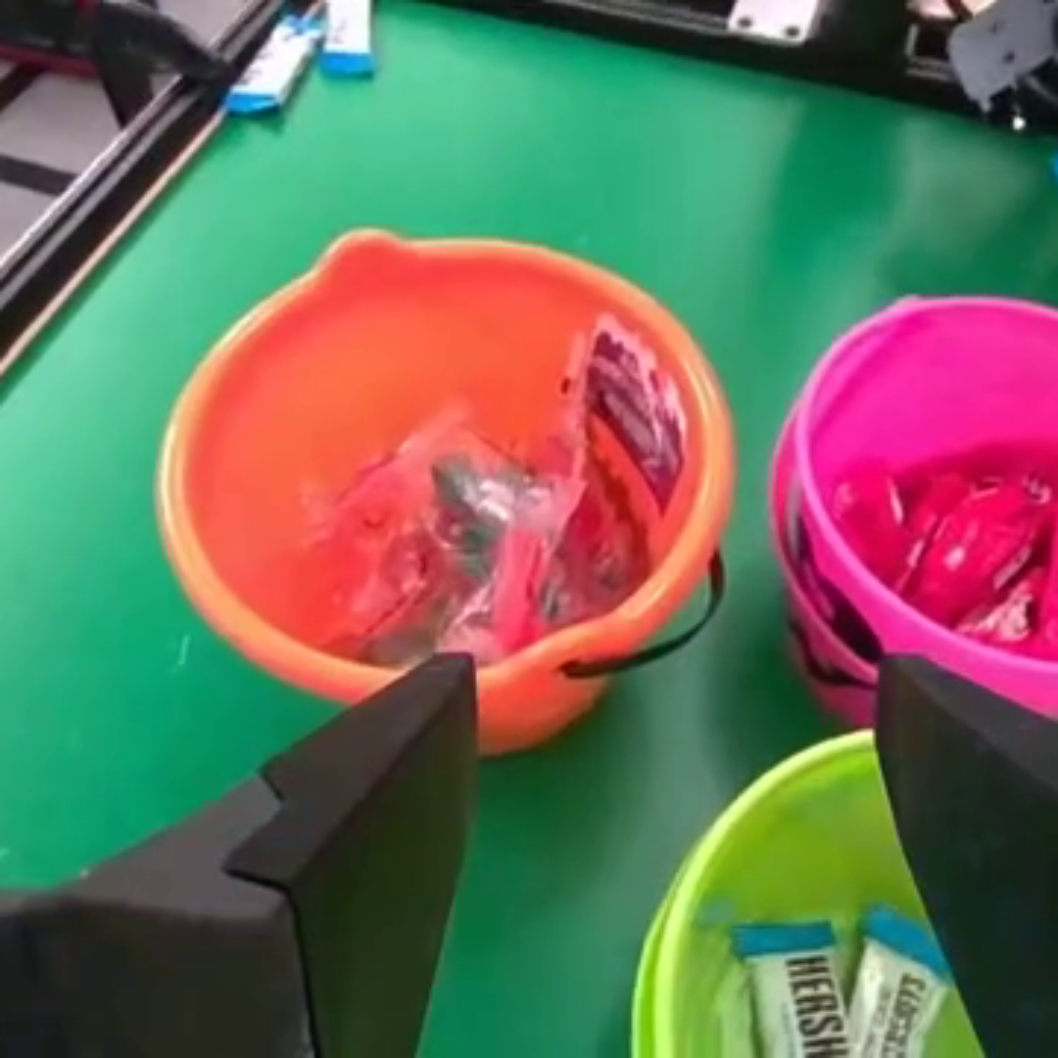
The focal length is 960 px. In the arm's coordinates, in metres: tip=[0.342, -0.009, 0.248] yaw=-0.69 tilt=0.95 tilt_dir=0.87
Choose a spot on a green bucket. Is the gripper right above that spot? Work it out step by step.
Green bucket: at (794, 856)
Spot straight below the gripper: (635, 973)
Error right in the picture ≈ 0.051 m
Error up in the picture ≈ 0.037 m
Picture right, in the arm's axes = (cos(yaw), sin(yaw)) = (cos(-0.69), sin(-0.69)) = (0.771, -0.637)
Picture up, in the arm's axes = (-sin(yaw), cos(yaw)) = (0.637, 0.771)
Move = error right * picture right + error up * picture up = 0.051 * (0.771, -0.637) + 0.037 * (0.637, 0.771) = (0.063, -0.004) m
Goal = tip + move = (0.342, -0.009) + (0.063, -0.004) = (0.405, -0.013) m
Distance to move = sqrt(0.063^2 + (-0.004)^2) = 0.063 m
Lined up (within 0.02 m)? 0.063 >= 0.02, so no
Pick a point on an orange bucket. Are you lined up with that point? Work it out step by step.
Orange bucket: at (415, 327)
Spot straight below the gripper: (635, 973)
Error right in the picture ≈ -0.075 m
Error up in the picture ≈ 0.205 m
Picture right, in the arm's axes = (cos(yaw), sin(yaw)) = (cos(-0.69), sin(-0.69)) = (0.771, -0.637)
Picture up, in the arm's axes = (-sin(yaw), cos(yaw)) = (0.637, 0.771)
Move = error right * picture right + error up * picture up = -0.075 * (0.771, -0.637) + 0.205 * (0.637, 0.771) = (0.073, 0.206) m
Goal = tip + move = (0.342, -0.009) + (0.073, 0.206) = (0.415, 0.197) m
Distance to move = sqrt(0.073^2 + 0.206^2) = 0.219 m
Lined up (within 0.02 m)? 0.219 >= 0.02, so no
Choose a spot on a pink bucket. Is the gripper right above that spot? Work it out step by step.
Pink bucket: at (953, 377)
Spot straight below the gripper: (635, 973)
Error right in the picture ≈ 0.126 m
Error up in the picture ≈ 0.207 m
Picture right, in the arm's axes = (cos(yaw), sin(yaw)) = (cos(-0.69), sin(-0.69)) = (0.771, -0.637)
Picture up, in the arm's axes = (-sin(yaw), cos(yaw)) = (0.637, 0.771)
Move = error right * picture right + error up * picture up = 0.126 * (0.771, -0.637) + 0.207 * (0.637, 0.771) = (0.229, 0.079) m
Goal = tip + move = (0.342, -0.009) + (0.229, 0.079) = (0.571, 0.070) m
Distance to move = sqrt(0.229^2 + 0.079^2) = 0.242 m
Lined up (within 0.02 m)? 0.242 >= 0.02, so no
